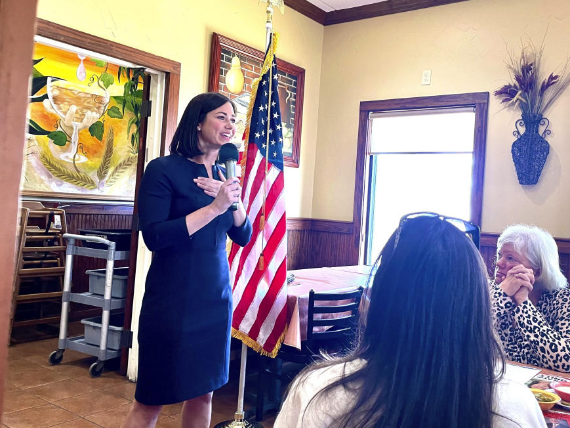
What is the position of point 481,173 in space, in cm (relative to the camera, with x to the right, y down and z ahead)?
(168, -34, 445)

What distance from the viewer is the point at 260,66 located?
4619 millimetres

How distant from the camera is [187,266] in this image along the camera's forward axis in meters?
1.81

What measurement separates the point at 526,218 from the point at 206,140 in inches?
127

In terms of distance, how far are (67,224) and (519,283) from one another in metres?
4.43

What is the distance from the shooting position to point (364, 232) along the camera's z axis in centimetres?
513

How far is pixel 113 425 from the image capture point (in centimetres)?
290

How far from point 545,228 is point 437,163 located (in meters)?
1.08

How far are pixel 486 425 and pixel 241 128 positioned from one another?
3754 millimetres

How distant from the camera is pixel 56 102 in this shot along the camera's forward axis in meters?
5.15

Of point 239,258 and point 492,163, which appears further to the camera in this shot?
point 492,163

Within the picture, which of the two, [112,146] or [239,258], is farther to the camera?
[112,146]

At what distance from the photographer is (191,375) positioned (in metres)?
1.81

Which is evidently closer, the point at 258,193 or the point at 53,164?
the point at 258,193

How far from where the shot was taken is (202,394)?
1.85 meters

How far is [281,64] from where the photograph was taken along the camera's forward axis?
16.0 ft

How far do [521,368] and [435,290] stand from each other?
3.29 ft

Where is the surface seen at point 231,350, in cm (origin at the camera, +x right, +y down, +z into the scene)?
(-41, 105, 399)

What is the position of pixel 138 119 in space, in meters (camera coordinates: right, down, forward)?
(-1.61, -1.03, 5.75)

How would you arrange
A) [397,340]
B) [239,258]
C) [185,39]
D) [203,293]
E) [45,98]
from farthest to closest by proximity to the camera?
[45,98], [185,39], [239,258], [203,293], [397,340]

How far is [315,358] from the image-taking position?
2.83 m

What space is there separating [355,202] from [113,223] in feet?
8.45

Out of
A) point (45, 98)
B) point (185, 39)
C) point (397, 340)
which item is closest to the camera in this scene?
point (397, 340)
